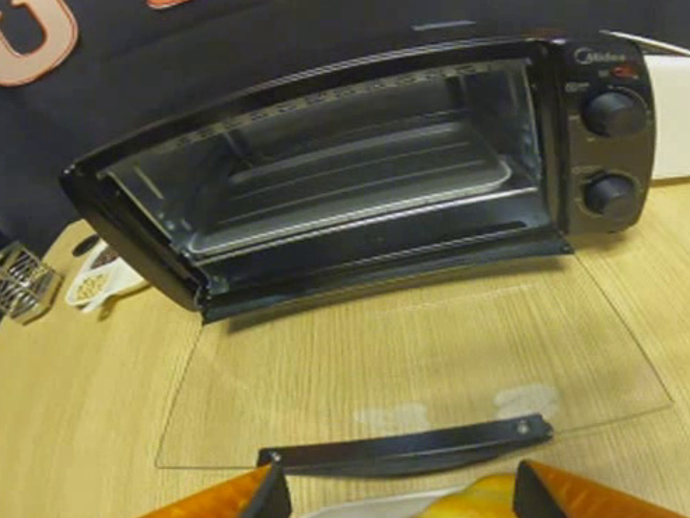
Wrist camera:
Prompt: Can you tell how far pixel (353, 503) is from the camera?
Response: 0.231 meters

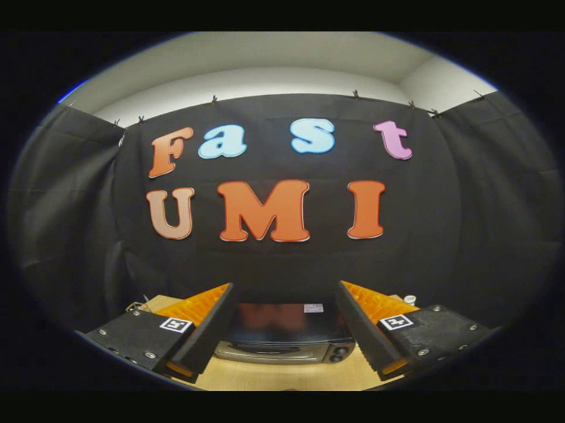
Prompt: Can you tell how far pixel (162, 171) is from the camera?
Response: 0.958 meters

